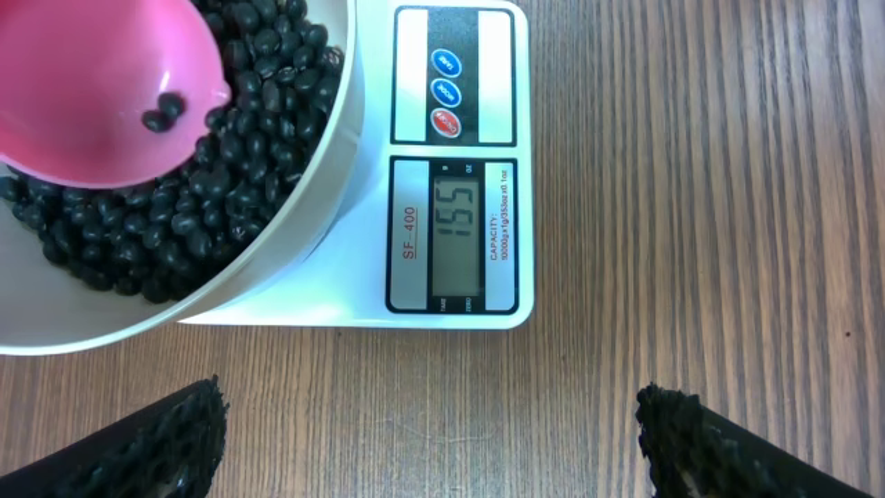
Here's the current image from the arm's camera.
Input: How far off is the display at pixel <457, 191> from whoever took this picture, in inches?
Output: Around 7.7 inches.
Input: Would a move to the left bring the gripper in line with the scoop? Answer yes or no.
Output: Yes.
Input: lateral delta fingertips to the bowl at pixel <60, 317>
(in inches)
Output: That's 4.7 inches to the left.
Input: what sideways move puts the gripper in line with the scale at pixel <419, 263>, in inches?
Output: 0.4 inches to the left.
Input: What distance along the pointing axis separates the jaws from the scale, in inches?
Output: That'd be 3.8 inches.
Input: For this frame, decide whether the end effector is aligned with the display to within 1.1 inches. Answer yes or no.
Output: Yes.
